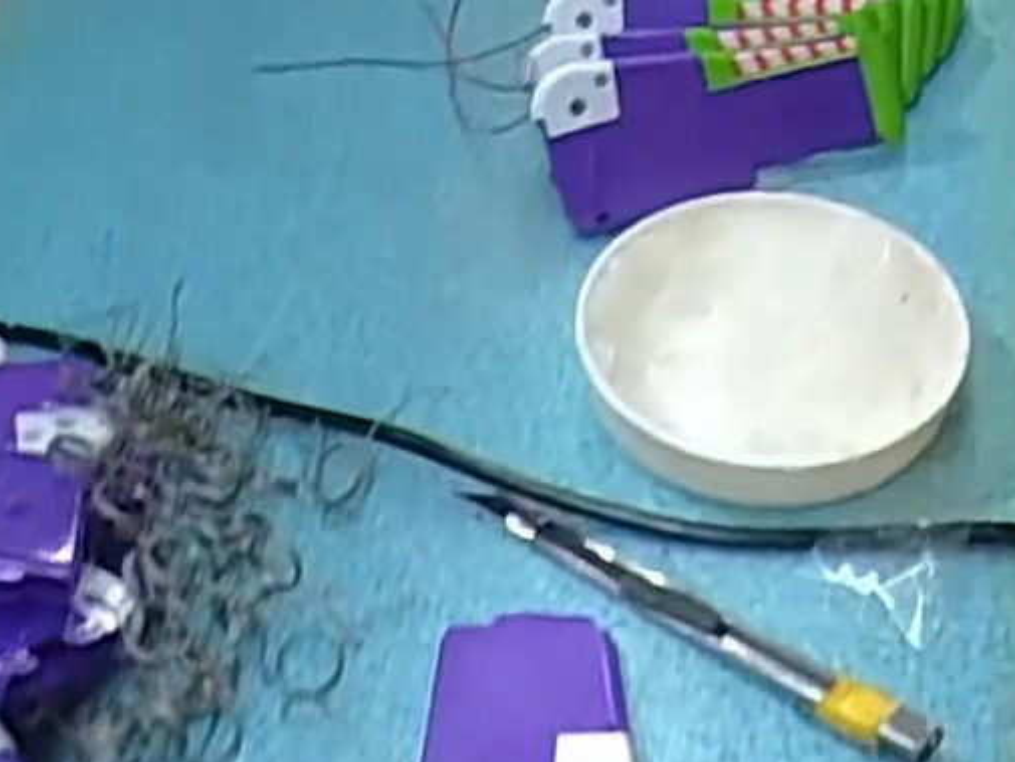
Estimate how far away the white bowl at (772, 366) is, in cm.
41.1
